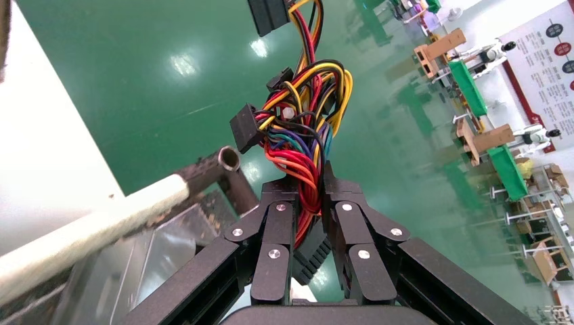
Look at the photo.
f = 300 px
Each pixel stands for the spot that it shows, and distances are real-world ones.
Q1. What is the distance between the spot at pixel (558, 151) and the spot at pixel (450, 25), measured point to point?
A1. 2.04 meters.

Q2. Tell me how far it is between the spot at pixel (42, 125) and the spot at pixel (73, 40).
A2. 0.94 meters.

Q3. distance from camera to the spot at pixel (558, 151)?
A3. 3.58 meters.

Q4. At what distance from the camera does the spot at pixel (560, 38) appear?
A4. 3.30 meters.

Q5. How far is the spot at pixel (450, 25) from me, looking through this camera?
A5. 3.73 meters.

